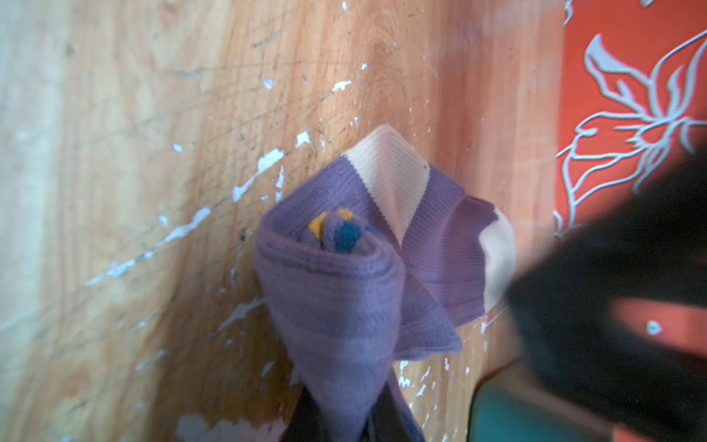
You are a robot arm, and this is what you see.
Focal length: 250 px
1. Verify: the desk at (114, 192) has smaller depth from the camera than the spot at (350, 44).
yes
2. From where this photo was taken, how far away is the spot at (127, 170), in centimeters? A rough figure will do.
approximately 6 cm
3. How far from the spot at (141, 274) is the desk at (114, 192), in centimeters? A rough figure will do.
approximately 2 cm
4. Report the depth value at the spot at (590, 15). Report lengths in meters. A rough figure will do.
approximately 0.51 m
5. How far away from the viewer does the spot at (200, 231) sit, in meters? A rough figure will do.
approximately 0.07 m
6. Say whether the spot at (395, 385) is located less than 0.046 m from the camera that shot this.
no
